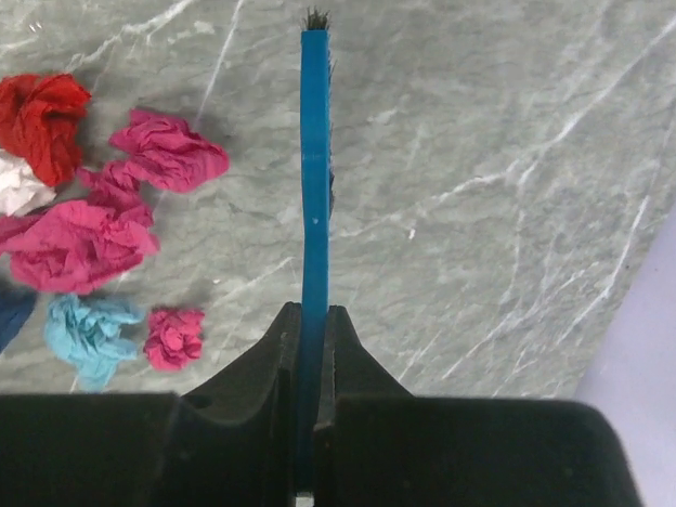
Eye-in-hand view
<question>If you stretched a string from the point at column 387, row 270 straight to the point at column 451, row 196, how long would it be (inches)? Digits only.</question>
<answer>2.6</answer>
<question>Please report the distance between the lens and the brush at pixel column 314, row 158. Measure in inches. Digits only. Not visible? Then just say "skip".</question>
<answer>6.2</answer>
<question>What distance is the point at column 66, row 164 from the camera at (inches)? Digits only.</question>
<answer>7.6</answer>
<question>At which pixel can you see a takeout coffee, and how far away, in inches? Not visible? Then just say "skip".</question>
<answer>skip</answer>
